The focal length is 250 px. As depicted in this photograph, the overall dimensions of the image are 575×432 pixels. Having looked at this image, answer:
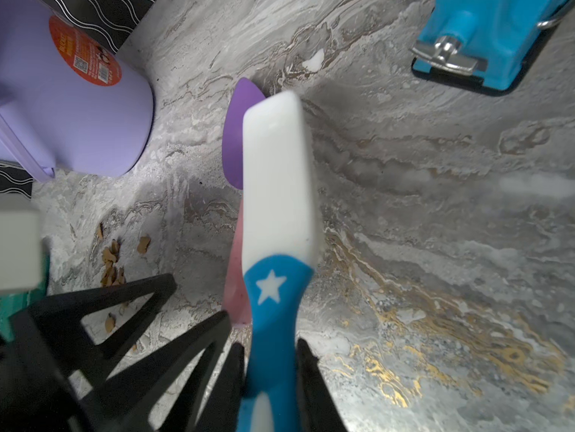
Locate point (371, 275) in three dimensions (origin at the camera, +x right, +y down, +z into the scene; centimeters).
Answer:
(5.8, 3.9, 18.3)

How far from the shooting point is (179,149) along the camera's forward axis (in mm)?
319

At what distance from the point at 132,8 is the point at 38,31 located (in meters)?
0.279

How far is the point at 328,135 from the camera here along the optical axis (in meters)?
0.215

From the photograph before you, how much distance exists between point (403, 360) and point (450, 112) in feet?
0.499

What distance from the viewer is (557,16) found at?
0.467 feet

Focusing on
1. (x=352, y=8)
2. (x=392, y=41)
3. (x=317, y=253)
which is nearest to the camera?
(x=317, y=253)

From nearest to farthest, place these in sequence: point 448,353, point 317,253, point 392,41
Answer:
point 317,253, point 448,353, point 392,41

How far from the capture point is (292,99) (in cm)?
13.0

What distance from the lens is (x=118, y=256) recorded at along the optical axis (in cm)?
36.0

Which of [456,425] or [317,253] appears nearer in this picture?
[317,253]

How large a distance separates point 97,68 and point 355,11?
0.984ft

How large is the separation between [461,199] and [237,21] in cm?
29.6

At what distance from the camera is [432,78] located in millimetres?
178

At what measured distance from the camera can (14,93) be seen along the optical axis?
0.225m

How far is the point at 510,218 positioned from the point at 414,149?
65 millimetres

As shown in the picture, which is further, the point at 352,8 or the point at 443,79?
the point at 352,8

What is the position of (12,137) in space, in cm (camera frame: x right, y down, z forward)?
(-27.2, -7.3, 22.9)

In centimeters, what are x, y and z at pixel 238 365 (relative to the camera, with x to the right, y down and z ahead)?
(-1.6, 4.4, 8.0)

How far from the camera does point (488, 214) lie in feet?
0.512

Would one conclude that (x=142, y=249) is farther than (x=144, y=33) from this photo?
No

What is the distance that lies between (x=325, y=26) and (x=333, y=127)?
9.3cm

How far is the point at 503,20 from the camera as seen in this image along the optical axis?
0.422ft
